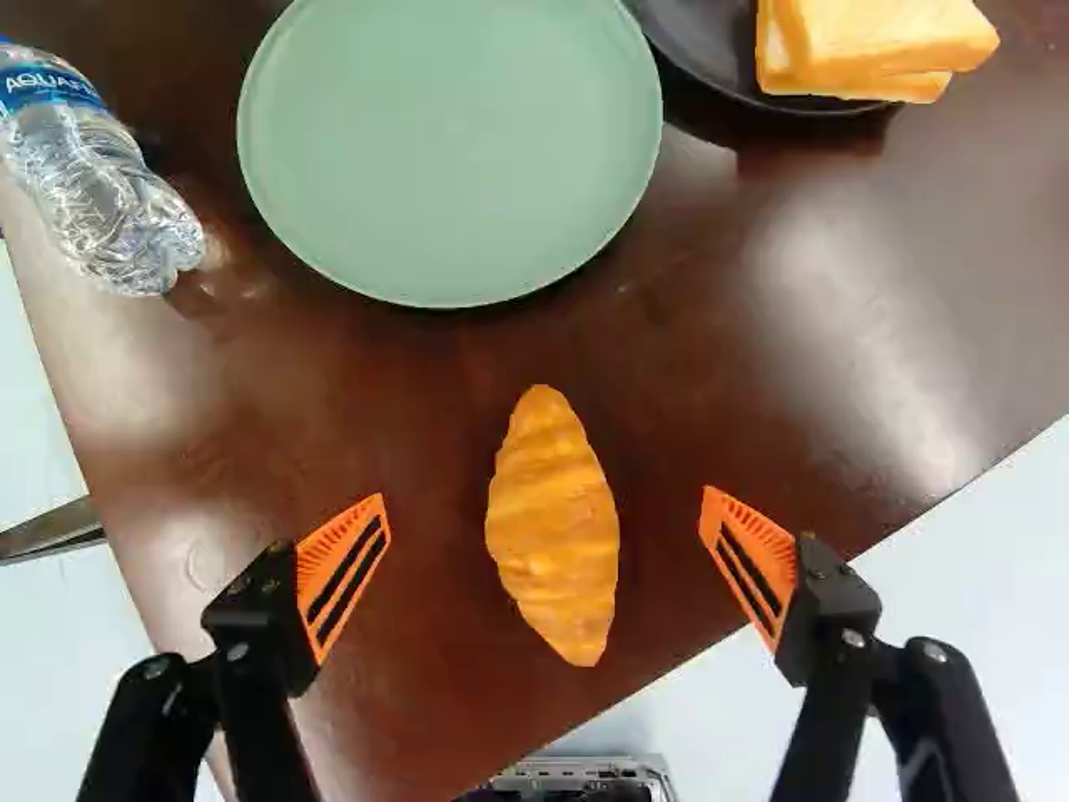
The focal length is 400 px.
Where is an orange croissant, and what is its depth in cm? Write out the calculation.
Position in the image: (552, 513)
Endpoints: (552, 388), (552, 645)
Span in pixels = 645 − 388 = 257 px
Actual span ≈ 12.6 cm
Distance = focal length × actual span ÷ span in pixels = 400 × 12.6 ÷ 257 = 19.6 cm
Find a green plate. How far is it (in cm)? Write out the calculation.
Position in the image: (443, 151)
Endpoints: (239, 153), (655, 153)
Span in pixels = 655 − 239 = 416 px
Actual span ≈ 24.6 cm
Distance = focal length × actual span ÷ span in pixels = 400 × 24.6 ÷ 416 = 23.7 cm
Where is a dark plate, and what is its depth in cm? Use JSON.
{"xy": [707, 37], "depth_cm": 25.9}
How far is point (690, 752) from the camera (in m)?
0.895
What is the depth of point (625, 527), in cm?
22.9
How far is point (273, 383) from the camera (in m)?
0.236
